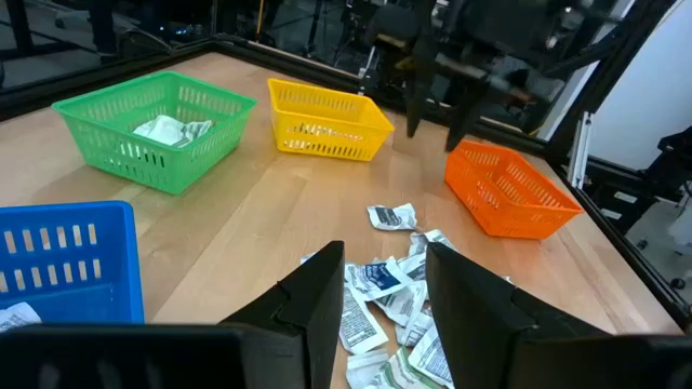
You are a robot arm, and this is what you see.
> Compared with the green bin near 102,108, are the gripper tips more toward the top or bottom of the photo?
Bottom
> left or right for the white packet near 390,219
Right
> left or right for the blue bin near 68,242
Left
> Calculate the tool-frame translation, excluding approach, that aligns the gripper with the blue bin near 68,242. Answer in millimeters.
174 mm left, 38 mm down
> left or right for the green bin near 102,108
Left
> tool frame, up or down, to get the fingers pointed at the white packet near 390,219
Down
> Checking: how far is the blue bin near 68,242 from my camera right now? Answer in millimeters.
202 mm
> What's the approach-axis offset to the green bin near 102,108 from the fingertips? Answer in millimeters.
230 mm
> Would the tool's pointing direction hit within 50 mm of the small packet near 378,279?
No
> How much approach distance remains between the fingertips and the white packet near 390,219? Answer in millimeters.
248 mm
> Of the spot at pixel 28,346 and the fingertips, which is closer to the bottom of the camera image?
The spot at pixel 28,346
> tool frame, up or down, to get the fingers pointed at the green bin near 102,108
Up
